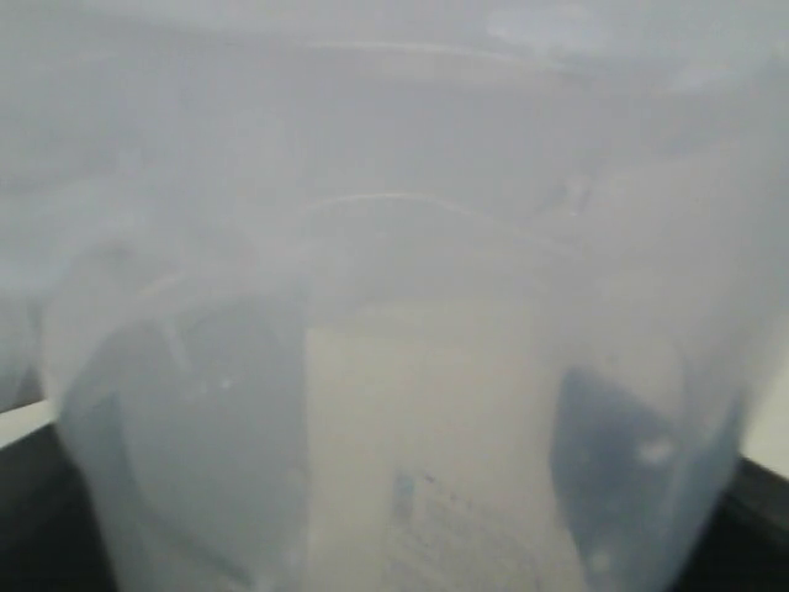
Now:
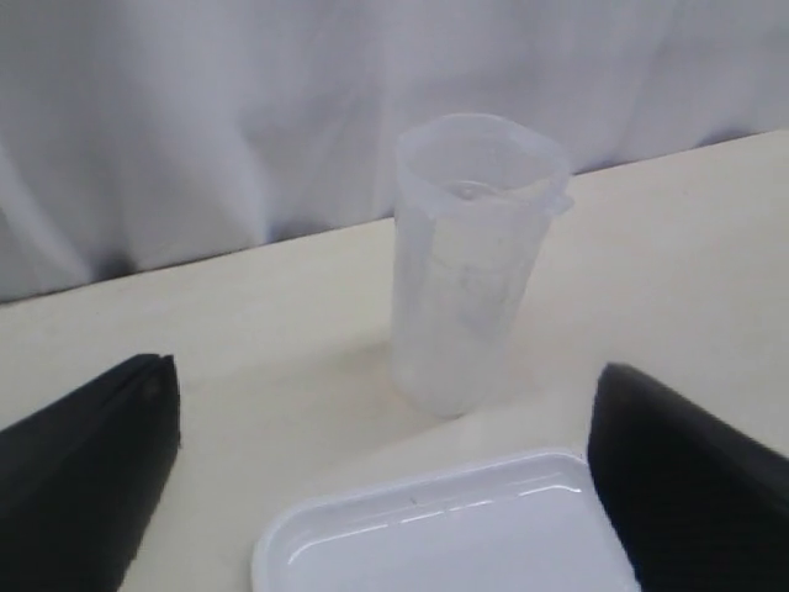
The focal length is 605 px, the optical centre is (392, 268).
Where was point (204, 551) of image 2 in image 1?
out of view
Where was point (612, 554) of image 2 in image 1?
out of view
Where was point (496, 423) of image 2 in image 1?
out of view
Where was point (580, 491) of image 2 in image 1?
out of view
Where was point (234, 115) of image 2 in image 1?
out of view
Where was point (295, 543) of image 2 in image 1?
out of view
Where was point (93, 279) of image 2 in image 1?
out of view
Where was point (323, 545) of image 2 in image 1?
out of view
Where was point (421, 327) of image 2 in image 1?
out of view
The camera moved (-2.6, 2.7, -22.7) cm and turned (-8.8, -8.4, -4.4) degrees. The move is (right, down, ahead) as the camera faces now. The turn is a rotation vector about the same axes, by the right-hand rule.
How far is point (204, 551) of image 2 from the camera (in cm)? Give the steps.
In image 1: out of view, so can't triangulate
Estimated depth ≈ 30.4 cm
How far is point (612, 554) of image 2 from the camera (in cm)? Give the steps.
In image 1: out of view, so can't triangulate
Estimated depth ≈ 31.2 cm
